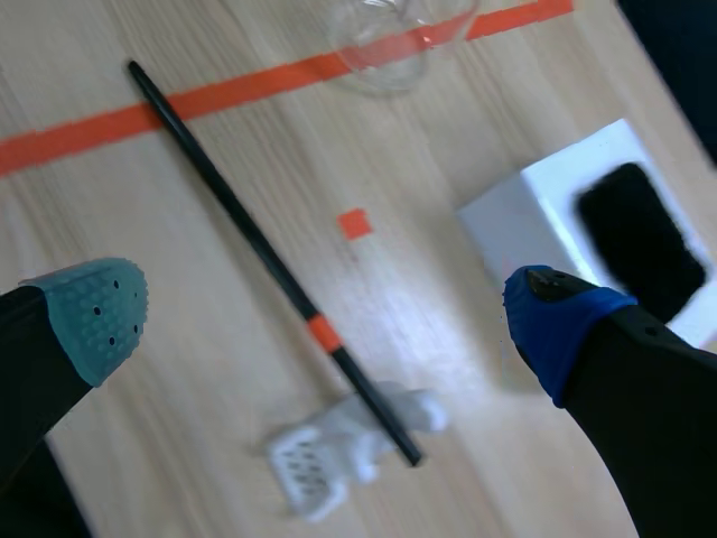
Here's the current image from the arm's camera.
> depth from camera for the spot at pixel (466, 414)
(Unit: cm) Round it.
30 centimeters
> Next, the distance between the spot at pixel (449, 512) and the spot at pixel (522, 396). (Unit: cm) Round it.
10 centimeters
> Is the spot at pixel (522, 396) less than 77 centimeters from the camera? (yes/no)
yes
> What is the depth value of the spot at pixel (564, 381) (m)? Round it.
0.09 meters
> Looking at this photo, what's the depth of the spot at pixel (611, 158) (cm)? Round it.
29 centimeters
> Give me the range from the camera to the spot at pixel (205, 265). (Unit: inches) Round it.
10 inches
